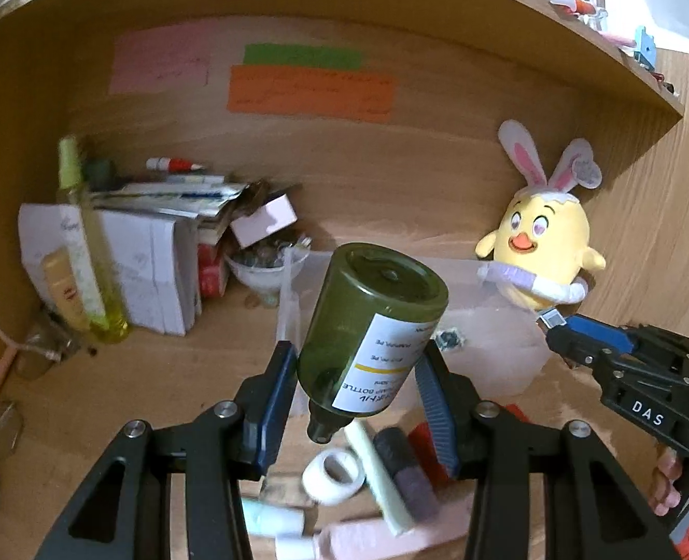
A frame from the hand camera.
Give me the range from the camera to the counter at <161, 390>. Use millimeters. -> 249 mm
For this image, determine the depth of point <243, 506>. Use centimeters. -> 16.5 cm
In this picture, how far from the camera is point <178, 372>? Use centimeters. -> 27.0 cm
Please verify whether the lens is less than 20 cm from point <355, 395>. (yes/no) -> yes
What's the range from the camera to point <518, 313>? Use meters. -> 0.315 m
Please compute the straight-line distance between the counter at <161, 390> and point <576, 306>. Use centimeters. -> 56.2 cm
